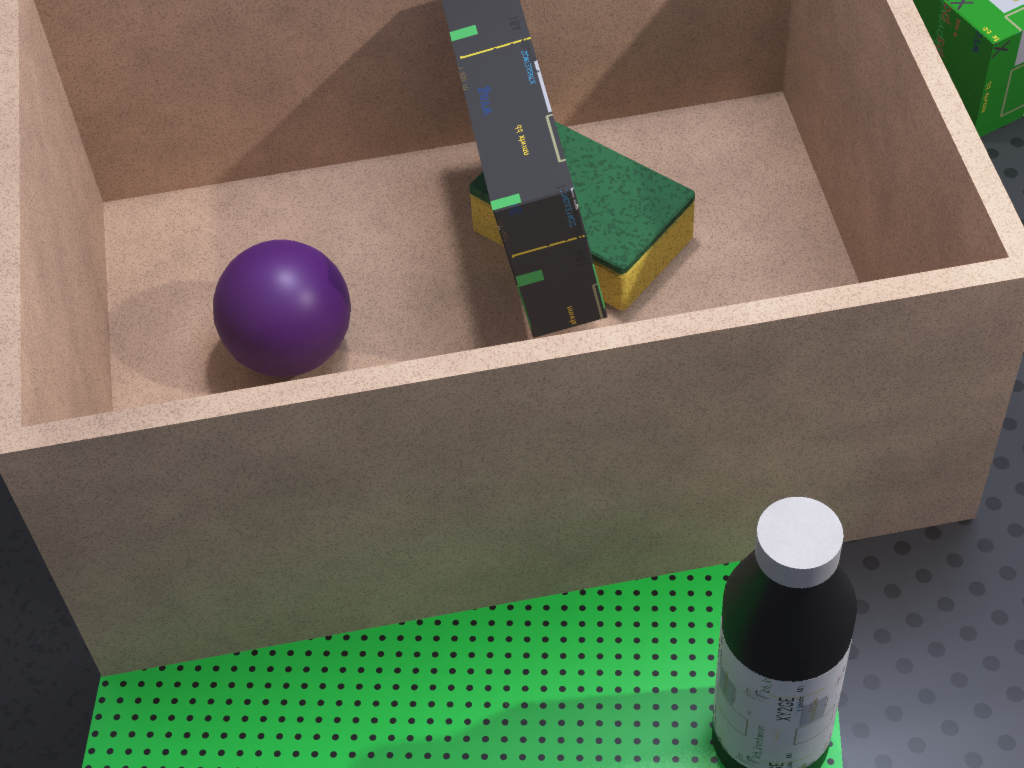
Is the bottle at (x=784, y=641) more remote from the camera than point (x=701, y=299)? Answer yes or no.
No
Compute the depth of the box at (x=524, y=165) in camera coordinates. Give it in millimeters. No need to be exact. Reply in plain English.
About 771 mm.
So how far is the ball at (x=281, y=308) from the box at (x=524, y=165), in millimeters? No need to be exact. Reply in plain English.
~137 mm
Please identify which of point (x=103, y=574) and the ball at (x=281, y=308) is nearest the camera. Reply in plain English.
I'd say point (x=103, y=574).
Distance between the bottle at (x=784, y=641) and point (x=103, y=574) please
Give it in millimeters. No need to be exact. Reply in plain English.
~276 mm
